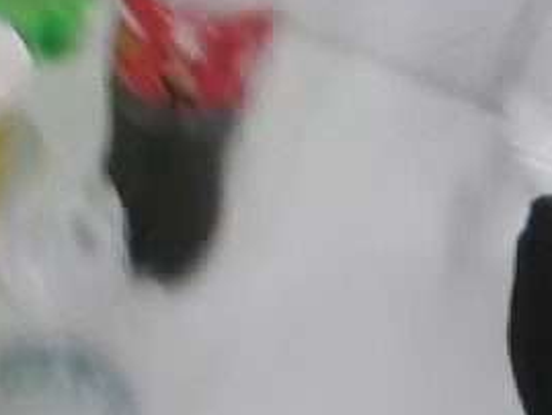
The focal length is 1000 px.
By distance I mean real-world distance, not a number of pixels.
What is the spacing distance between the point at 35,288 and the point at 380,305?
143mm

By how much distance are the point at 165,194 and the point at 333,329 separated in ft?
0.306

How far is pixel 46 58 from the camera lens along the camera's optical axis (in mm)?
516

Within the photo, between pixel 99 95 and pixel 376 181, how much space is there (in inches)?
5.71

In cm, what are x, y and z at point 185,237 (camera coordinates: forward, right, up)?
(40.7, -3.6, -1.2)

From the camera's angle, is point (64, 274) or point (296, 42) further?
point (296, 42)

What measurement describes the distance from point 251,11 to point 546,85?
0.739 ft

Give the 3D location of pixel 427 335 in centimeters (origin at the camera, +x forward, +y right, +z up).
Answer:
(42.9, 6.2, -5.2)

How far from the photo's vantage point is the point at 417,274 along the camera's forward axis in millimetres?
448

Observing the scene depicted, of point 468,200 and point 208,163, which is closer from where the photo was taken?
point 208,163

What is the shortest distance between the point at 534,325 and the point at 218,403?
288 mm

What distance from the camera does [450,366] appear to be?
0.421 m

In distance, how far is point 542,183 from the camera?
1.574 feet

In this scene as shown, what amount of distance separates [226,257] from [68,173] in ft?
0.284

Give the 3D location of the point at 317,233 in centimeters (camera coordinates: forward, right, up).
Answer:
(45.3, 1.8, -1.1)

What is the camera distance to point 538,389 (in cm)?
11.8

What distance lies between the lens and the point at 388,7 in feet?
1.801

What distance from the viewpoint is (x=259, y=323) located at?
1.376ft

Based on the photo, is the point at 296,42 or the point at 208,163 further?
the point at 296,42

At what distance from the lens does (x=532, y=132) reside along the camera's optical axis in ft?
1.636

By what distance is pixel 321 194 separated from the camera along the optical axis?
0.468 meters
